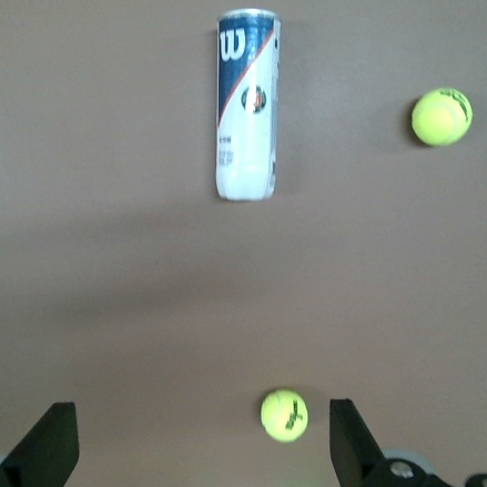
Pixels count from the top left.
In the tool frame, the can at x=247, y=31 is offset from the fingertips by 3.1 centimetres right, 26.4 centimetres up and 34.1 centimetres forward.
